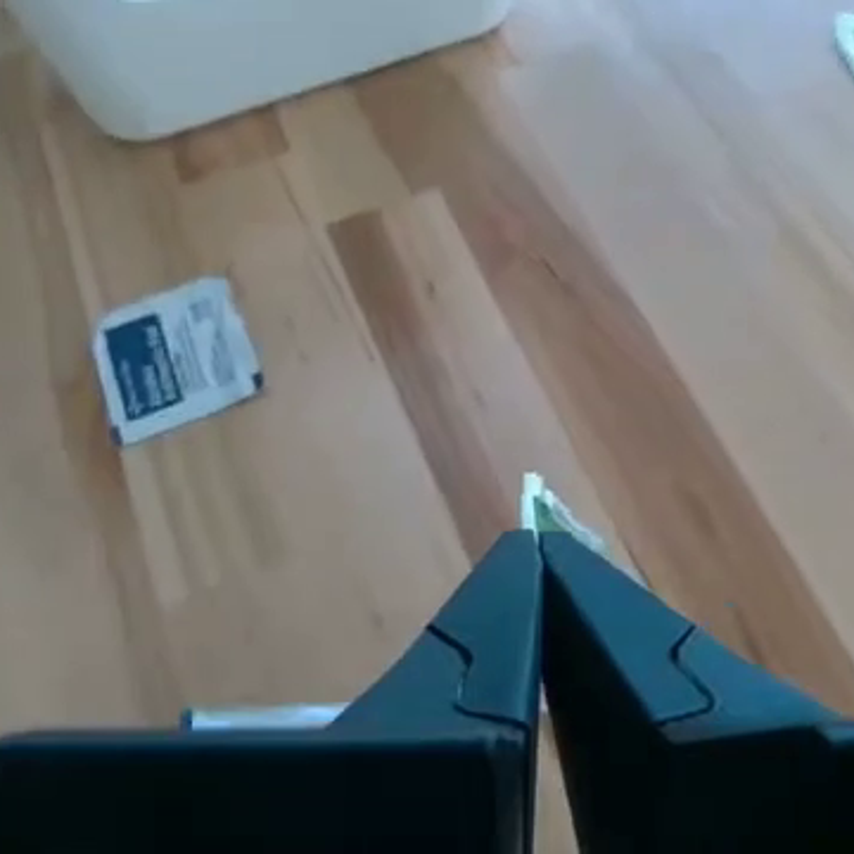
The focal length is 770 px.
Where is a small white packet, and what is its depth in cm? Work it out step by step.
Location: (176, 357)
Endpoints: (103, 385), (245, 331)
Apparent size = sqrt((245 - 103)^2 + (385 - 331)^2) = 152 px
Physical size ≈ 4.9 cm
Depth = focal length * physical size / apparent size = 770 * 4.9 / 152 = 24.8 cm
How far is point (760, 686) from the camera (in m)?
0.06
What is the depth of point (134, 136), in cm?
29.4
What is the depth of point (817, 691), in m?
0.21
